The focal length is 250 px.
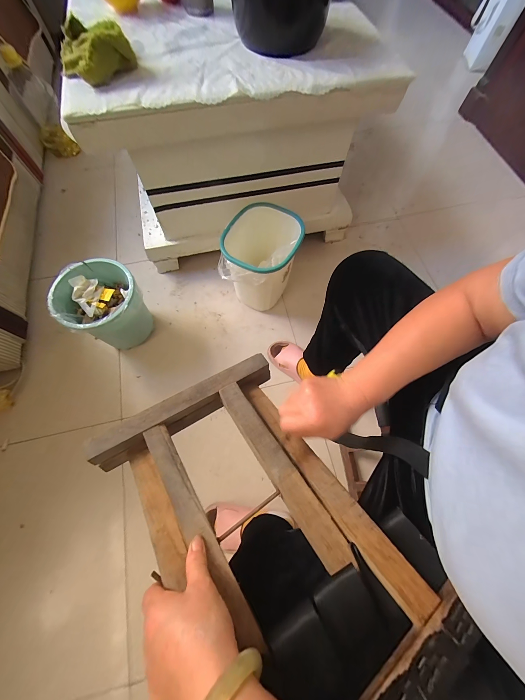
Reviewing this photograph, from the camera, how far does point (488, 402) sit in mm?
216

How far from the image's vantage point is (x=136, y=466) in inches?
14.14

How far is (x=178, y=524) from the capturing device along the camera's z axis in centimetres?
30.5

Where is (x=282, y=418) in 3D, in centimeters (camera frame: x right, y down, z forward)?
(2.6, 9.1, 33.7)

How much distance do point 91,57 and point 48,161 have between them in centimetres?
102.0

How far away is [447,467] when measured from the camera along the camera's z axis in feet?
0.784

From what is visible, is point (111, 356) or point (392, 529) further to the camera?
point (111, 356)

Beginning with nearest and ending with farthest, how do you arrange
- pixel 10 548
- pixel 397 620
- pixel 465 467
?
pixel 465 467 < pixel 397 620 < pixel 10 548

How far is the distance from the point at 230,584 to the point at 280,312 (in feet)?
2.615

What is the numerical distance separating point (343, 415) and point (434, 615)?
19.6 centimetres

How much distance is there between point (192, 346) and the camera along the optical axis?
0.897 metres

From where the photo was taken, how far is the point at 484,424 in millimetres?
213

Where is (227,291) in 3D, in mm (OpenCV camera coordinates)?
(-134, -221, 963)

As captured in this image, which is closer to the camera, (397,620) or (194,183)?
(397,620)

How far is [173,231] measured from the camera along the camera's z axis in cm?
86.3

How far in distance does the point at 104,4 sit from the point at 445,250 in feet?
4.784

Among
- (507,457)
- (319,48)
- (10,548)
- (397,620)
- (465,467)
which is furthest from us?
(10,548)

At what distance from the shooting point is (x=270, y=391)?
32.84 inches

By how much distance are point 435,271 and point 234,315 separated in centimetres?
103.2

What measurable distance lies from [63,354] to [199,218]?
2.104 feet

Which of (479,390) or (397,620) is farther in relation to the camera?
(397,620)

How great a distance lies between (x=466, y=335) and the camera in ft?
1.032

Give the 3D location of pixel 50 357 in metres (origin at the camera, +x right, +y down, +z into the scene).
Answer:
(-0.705, 0.024, 0.844)
